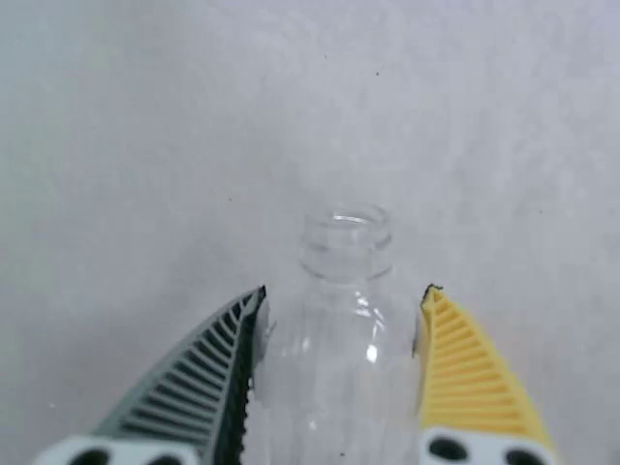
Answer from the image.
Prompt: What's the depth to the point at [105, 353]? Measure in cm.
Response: 16.8 cm

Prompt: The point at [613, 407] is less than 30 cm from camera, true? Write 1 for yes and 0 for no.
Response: 1

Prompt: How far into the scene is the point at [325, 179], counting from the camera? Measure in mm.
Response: 159 mm

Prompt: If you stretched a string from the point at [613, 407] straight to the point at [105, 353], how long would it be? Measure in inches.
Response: 7.1 in

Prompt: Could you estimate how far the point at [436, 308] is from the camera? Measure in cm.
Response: 12.2 cm

